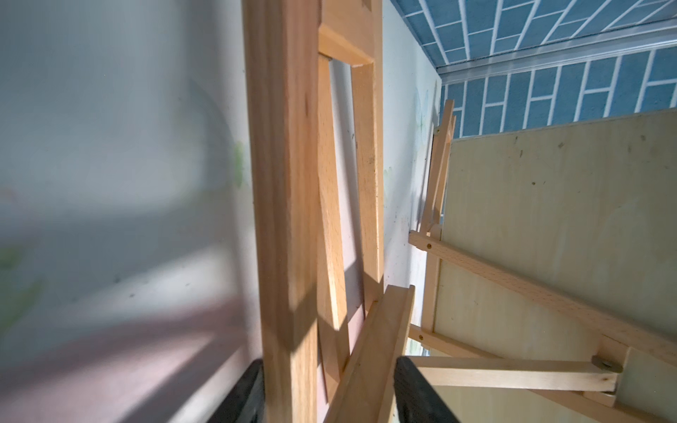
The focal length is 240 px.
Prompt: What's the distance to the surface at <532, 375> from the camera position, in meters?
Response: That's 0.212 m.

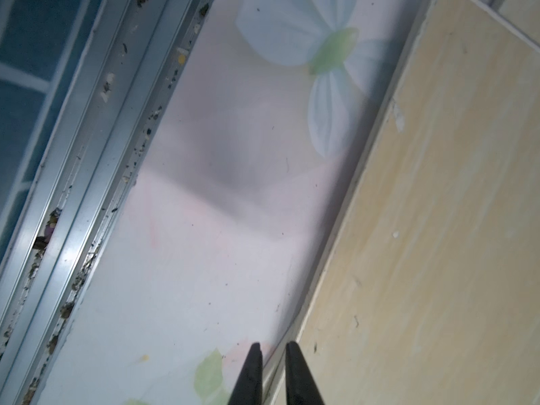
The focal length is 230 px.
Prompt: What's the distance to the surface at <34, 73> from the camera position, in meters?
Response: That's 0.120 m.

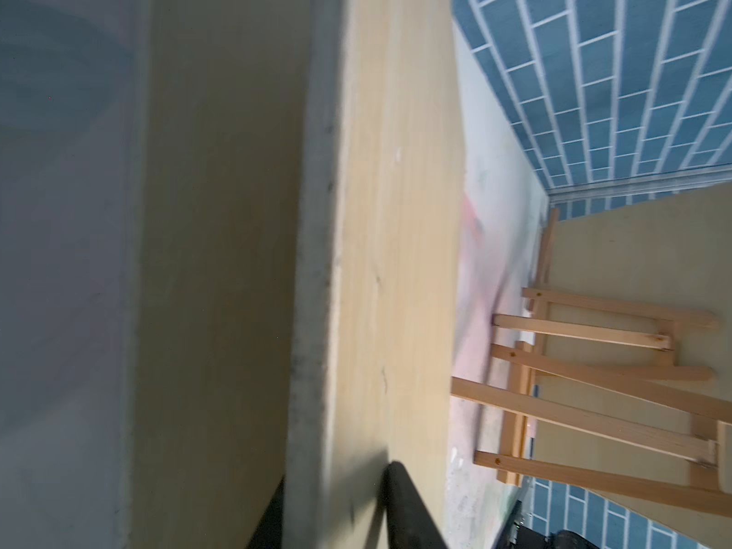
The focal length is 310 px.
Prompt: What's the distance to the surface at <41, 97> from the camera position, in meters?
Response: That's 0.088 m.

